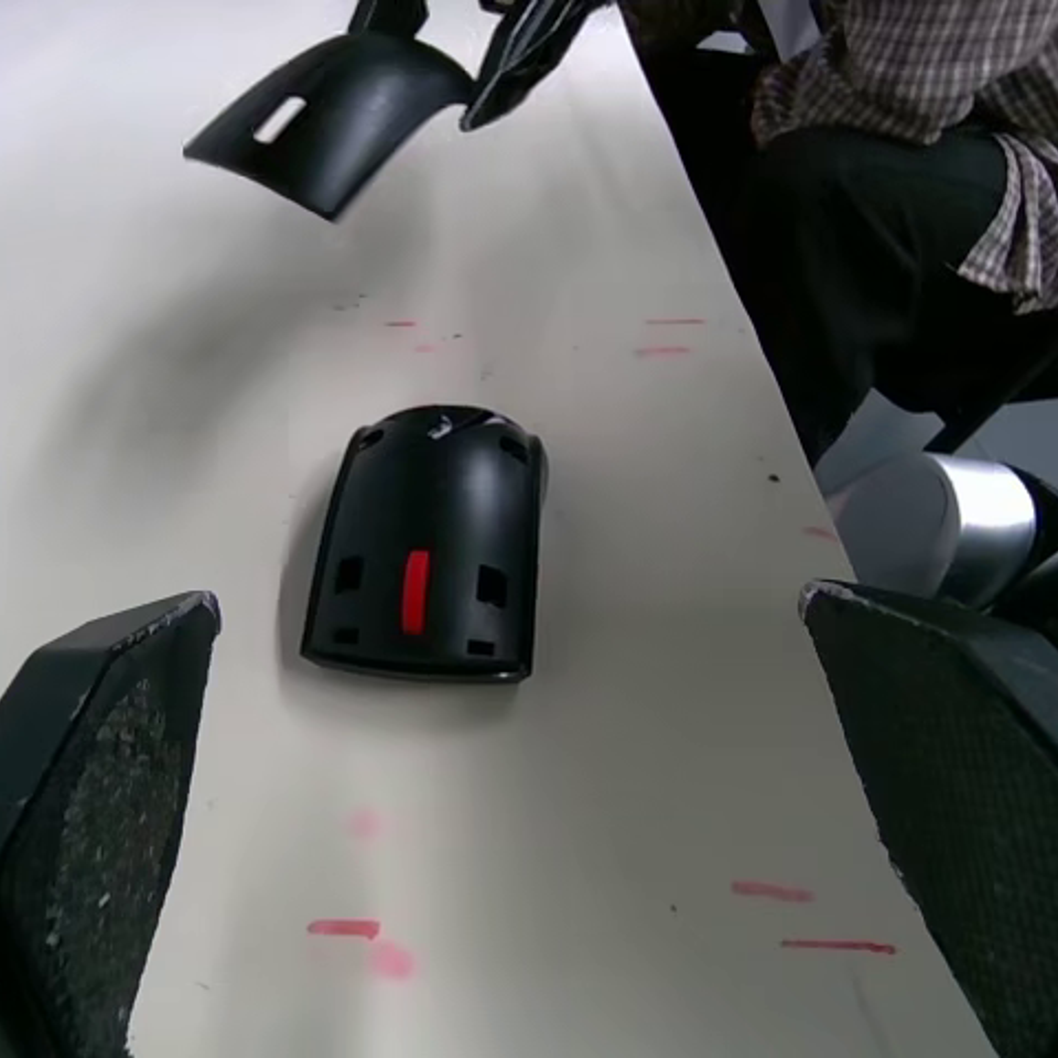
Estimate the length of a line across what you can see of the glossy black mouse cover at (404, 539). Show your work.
True size ≈ 5.7 cm
Edges: (322, 533), (537, 550)
Apparent size = sqrt((537 - 322)^2 + (550 - 533)^2) = 216 px
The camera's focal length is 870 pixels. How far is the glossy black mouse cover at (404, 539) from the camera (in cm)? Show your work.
Distance from the camera = focal length * true size / apparent size = 870 * 5.7 / 216 = 23.0 cm
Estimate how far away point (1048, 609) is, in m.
0.36
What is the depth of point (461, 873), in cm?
18.4
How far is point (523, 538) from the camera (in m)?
0.23
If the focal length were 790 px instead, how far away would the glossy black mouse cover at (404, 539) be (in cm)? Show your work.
Distance from the camera = focal length * true size / apparent size = 790 * 5.7 / 216 = 20.8 cm
